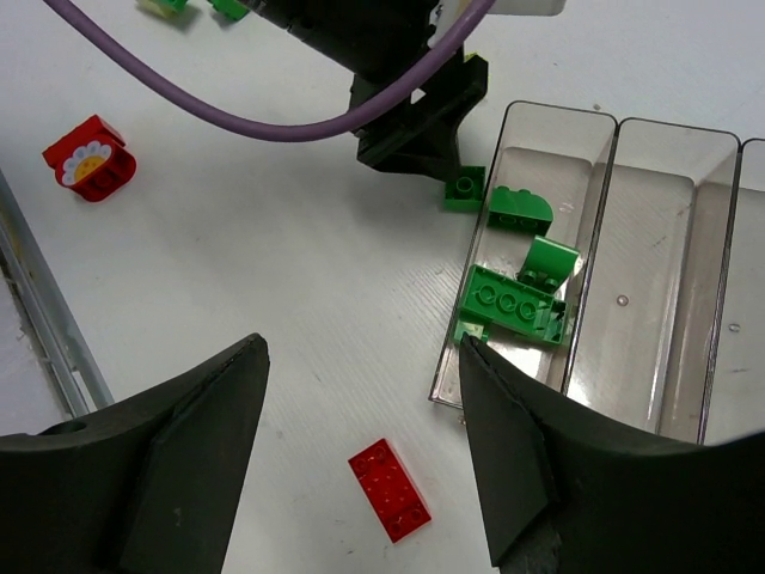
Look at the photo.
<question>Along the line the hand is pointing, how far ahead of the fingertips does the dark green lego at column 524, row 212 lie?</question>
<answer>7.3 inches.</answer>
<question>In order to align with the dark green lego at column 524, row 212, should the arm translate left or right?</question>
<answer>Right.</answer>
